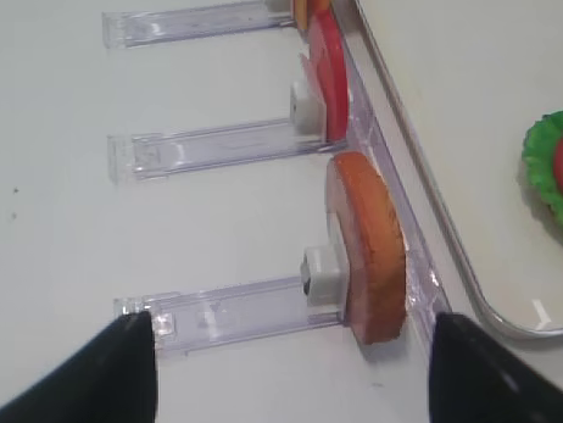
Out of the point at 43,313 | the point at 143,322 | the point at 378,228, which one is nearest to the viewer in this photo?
the point at 143,322

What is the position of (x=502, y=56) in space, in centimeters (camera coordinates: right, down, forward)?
(17.0, -11.9, 45.8)

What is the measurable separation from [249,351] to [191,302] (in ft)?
0.147

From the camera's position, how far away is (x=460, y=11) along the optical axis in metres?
0.488

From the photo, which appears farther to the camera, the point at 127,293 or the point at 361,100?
the point at 361,100

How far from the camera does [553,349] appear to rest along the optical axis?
32.8cm

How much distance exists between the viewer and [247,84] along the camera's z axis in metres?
0.449

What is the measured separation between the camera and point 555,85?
438 millimetres

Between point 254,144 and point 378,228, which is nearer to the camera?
point 378,228

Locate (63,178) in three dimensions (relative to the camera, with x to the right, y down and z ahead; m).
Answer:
(-0.144, -0.022, 0.399)

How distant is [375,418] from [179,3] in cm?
36.9

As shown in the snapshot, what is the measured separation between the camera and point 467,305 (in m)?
0.342

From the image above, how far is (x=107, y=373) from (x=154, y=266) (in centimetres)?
27.5

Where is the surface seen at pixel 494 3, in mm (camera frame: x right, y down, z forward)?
(176, -173, 492)

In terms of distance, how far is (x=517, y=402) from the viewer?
0.084 m

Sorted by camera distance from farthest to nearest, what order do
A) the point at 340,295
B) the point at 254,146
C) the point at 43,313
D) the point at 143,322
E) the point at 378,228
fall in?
the point at 254,146
the point at 43,313
the point at 340,295
the point at 378,228
the point at 143,322

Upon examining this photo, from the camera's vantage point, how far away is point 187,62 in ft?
1.522

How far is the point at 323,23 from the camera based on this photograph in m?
0.367

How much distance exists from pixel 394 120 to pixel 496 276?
0.436 feet

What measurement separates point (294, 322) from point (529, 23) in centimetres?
31.7

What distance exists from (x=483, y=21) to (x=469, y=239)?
0.685 ft

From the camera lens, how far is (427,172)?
389mm

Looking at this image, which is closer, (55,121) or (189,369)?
(189,369)
